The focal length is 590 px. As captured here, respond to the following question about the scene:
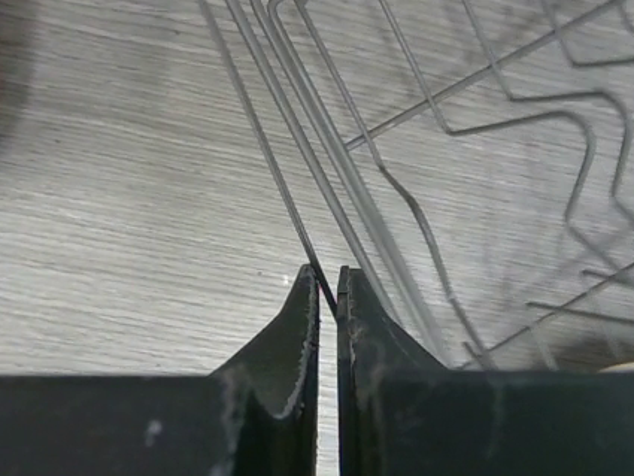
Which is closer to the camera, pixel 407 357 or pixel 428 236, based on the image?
pixel 407 357

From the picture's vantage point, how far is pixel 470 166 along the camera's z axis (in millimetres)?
259

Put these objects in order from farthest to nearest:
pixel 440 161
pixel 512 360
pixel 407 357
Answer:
pixel 512 360
pixel 440 161
pixel 407 357

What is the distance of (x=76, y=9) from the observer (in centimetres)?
23.1

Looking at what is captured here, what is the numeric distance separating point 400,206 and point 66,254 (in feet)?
0.470

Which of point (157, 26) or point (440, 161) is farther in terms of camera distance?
point (440, 161)

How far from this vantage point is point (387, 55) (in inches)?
9.69

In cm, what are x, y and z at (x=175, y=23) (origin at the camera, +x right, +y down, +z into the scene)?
(-5.7, -8.7, 23.6)

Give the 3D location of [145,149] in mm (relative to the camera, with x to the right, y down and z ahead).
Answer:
(-71, -37, 244)

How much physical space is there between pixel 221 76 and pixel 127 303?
0.104 metres

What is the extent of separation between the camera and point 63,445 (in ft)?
0.108

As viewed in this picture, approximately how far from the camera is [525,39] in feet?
0.822

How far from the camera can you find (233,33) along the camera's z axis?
0.239 metres

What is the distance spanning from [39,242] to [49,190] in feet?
0.073

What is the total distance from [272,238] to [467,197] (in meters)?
0.089

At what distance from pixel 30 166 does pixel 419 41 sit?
0.556 feet

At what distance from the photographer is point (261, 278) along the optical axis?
26.0cm

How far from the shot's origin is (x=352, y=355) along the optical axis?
0.303 ft

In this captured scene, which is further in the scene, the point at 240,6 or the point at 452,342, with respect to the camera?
the point at 452,342

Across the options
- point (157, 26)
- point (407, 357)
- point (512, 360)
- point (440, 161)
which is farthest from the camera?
point (512, 360)

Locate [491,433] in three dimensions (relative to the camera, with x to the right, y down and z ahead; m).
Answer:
(0.010, 0.011, 0.033)

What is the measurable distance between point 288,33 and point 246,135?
4.6 centimetres

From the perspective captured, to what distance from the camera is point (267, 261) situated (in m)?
0.259
